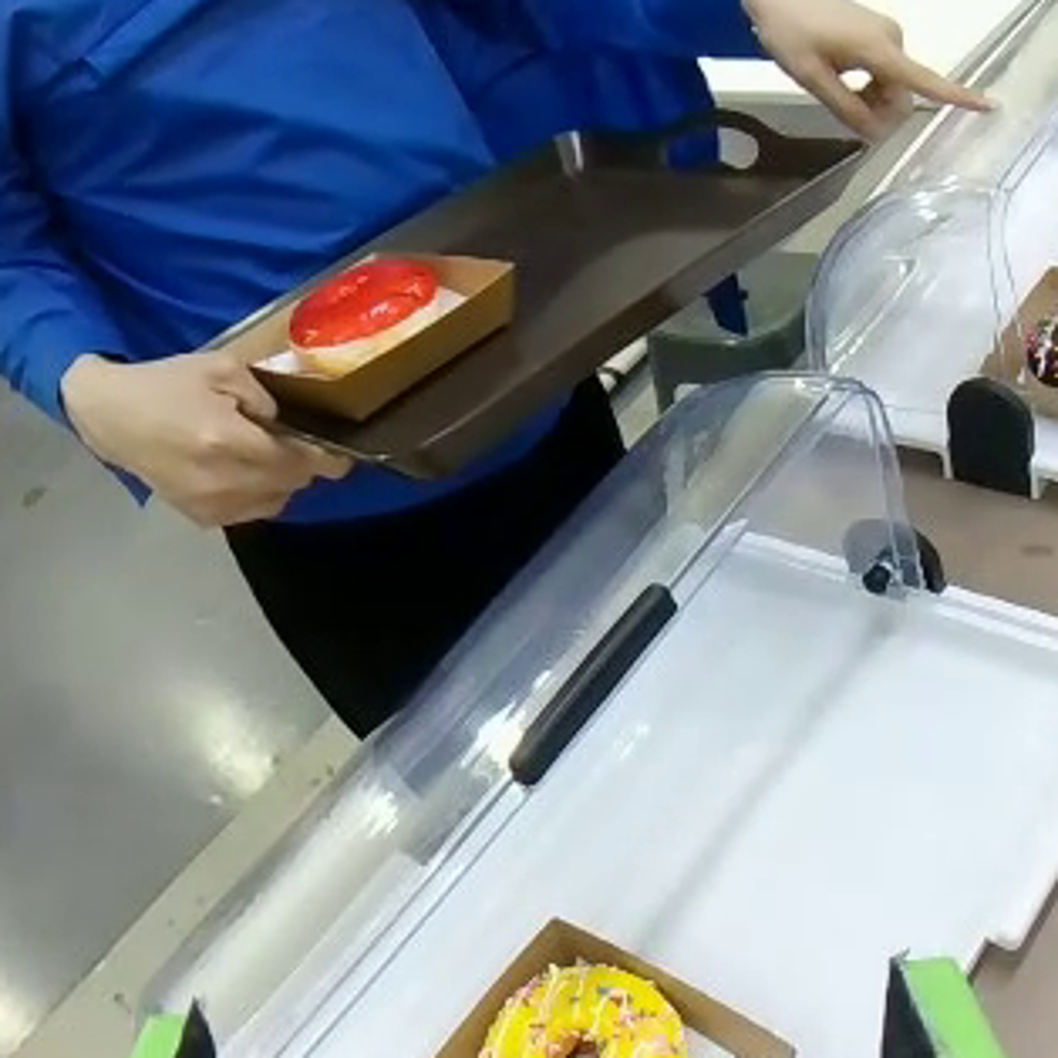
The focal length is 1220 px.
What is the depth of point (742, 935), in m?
0.562
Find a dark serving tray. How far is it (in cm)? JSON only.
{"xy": [614, 237], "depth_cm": 69.4}
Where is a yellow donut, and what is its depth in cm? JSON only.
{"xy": [577, 1009], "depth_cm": 53.1}
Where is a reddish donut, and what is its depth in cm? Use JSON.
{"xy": [365, 301], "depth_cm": 63.7}
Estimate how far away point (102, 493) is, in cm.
298.9
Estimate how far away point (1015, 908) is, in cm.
49.7
